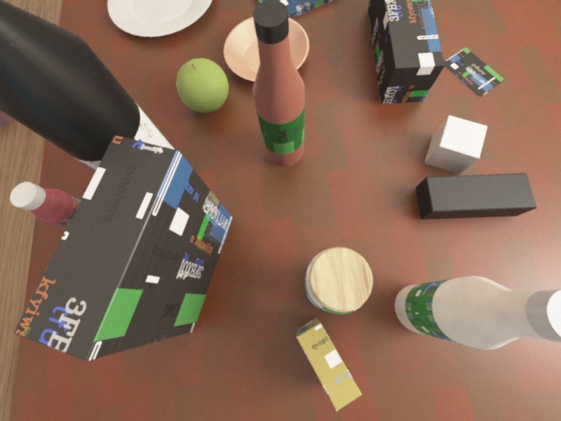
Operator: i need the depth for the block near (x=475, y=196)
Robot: Depth: 0.382 metres.
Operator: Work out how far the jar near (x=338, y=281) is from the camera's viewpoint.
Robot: About 0.271 metres.
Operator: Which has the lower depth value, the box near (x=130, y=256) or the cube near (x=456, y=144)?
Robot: It's the box.
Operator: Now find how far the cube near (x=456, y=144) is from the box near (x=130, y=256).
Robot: They're about 0.408 metres apart.
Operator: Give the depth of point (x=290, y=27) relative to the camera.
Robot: Maybe 0.516 metres.
